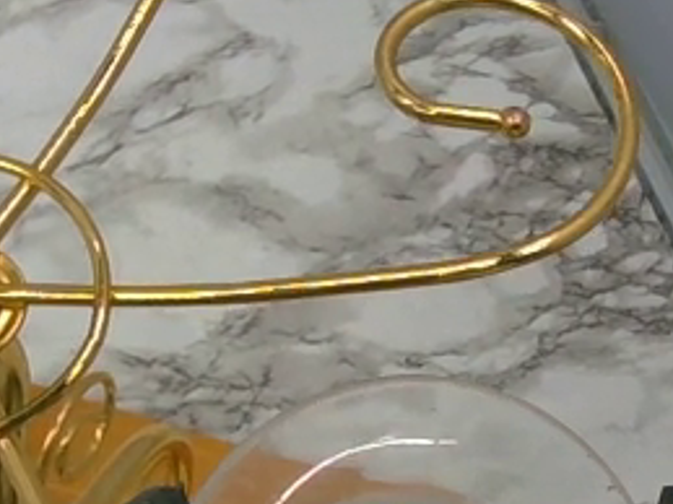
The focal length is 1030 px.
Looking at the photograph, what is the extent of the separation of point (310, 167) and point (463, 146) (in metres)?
0.084

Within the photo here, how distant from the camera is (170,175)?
0.563 meters

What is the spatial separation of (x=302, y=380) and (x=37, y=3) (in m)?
0.265

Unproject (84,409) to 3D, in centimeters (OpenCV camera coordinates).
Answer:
(-11.6, 7.4, 49.1)

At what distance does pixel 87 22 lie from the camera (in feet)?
1.981

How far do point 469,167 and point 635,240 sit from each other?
99 millimetres

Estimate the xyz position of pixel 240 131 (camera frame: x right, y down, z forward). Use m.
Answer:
(-0.050, -0.063, 0.574)

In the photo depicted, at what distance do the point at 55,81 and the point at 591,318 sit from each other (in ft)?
1.029

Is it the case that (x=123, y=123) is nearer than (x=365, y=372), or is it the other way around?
(x=365, y=372)

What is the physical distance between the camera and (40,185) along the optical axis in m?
0.202

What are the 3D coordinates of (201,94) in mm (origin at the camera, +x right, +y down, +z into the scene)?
(-71, -83, 584)

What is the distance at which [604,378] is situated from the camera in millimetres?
512

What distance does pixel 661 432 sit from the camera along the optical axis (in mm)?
499

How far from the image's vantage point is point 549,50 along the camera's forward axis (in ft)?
1.958

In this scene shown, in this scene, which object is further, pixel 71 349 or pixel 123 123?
pixel 123 123

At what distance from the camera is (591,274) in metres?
0.537

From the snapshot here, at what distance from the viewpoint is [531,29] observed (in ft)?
1.979

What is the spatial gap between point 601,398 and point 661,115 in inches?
7.48

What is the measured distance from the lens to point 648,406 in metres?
0.505

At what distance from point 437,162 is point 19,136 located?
0.724 feet
